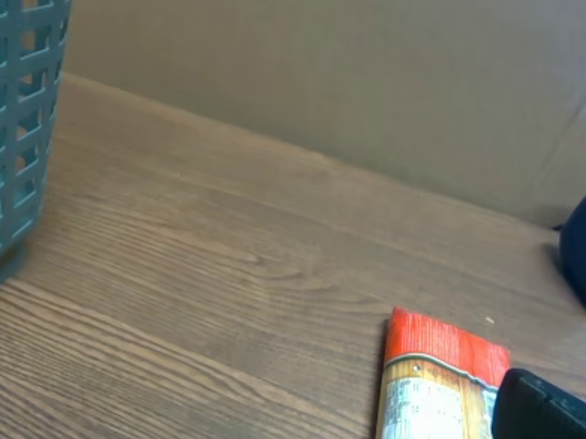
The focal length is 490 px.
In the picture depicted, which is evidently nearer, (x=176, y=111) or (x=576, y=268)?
(x=576, y=268)

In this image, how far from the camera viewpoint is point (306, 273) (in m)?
0.411

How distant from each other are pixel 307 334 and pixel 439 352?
87mm

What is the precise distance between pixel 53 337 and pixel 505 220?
1.679ft

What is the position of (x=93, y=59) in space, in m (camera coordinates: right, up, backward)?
(-0.271, 0.218, -0.632)

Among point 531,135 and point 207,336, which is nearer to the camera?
point 207,336

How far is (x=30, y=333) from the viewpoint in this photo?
0.281 meters

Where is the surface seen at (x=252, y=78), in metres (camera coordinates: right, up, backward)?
(-0.052, 0.174, -0.603)

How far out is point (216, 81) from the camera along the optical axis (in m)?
0.613

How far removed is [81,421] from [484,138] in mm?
511

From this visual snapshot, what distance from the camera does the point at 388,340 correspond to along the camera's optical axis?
346 millimetres

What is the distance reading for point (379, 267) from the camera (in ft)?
1.475

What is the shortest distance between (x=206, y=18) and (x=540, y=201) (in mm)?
449

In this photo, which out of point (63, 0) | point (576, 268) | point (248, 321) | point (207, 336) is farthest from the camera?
point (576, 268)

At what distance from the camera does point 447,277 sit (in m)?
0.466

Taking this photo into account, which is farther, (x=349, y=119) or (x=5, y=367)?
(x=349, y=119)

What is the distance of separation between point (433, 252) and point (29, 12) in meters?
0.402

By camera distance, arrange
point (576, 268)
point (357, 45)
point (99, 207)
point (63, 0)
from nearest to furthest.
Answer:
point (63, 0), point (99, 207), point (576, 268), point (357, 45)

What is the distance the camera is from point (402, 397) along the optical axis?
0.959ft

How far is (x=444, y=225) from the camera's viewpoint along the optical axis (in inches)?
21.68

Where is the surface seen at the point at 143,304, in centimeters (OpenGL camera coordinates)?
(-10.4, -5.9, -32.8)

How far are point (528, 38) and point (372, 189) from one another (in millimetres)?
217

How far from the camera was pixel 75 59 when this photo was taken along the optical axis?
0.637 metres
